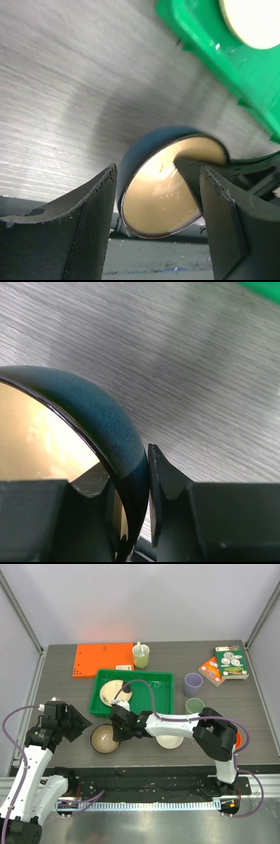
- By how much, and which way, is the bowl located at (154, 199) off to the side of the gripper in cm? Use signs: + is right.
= -0.9
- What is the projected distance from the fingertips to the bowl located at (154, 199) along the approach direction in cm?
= 2.8
